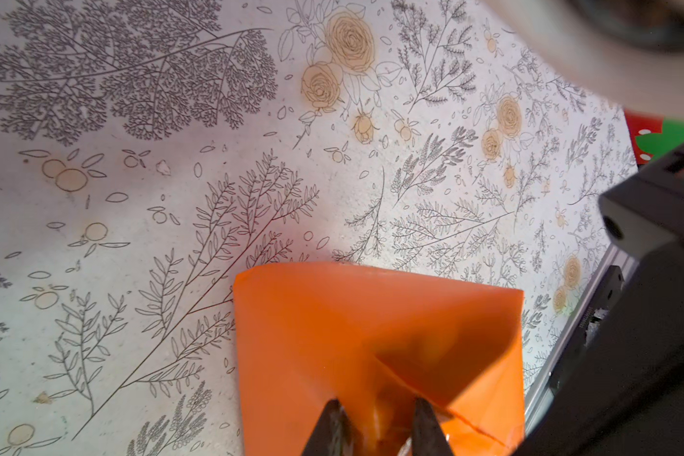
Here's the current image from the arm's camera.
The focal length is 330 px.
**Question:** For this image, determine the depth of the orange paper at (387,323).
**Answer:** ~109 mm

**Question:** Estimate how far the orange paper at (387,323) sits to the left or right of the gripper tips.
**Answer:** 4 mm right

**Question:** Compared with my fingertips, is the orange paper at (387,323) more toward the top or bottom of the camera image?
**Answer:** top

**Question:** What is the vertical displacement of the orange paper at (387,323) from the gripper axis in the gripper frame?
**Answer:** 13 mm up

